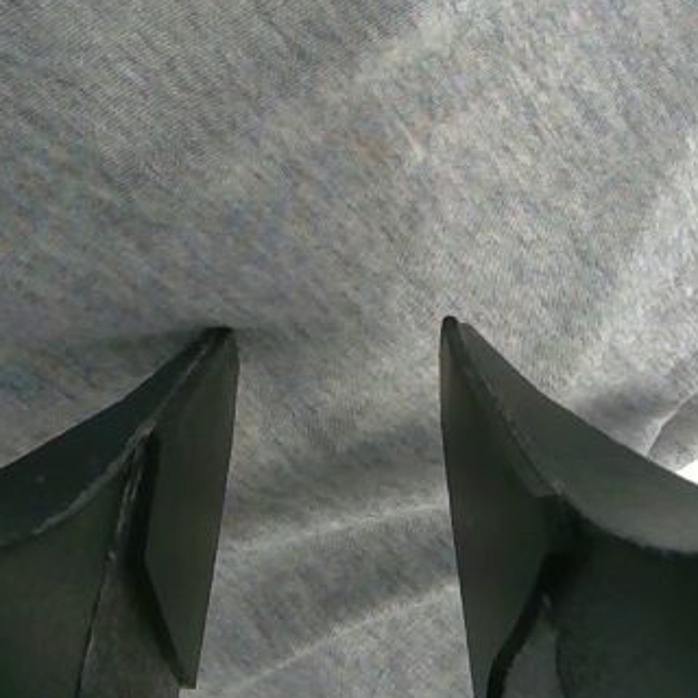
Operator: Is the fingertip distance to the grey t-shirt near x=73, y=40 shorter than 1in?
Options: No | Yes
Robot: No
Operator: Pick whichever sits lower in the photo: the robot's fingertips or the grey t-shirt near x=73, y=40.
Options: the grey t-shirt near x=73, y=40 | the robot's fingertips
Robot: the robot's fingertips
